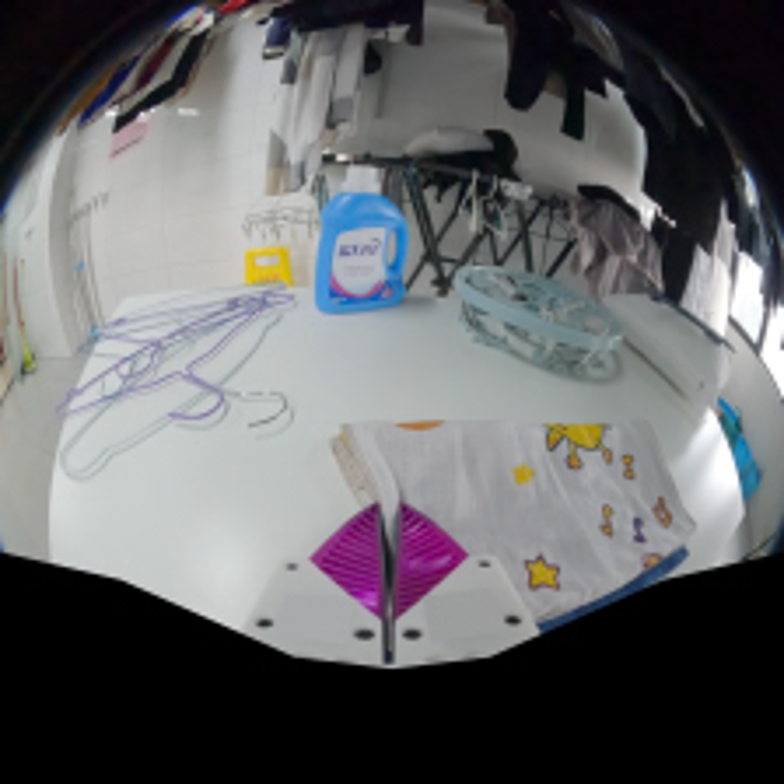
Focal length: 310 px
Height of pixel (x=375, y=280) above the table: 0.05 metres
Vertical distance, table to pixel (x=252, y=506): 0.00 metres
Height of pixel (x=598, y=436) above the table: 0.02 metres
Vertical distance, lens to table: 0.20 metres
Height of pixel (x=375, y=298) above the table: 0.02 metres
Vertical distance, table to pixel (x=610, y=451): 0.02 metres
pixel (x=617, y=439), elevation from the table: 0.02 metres
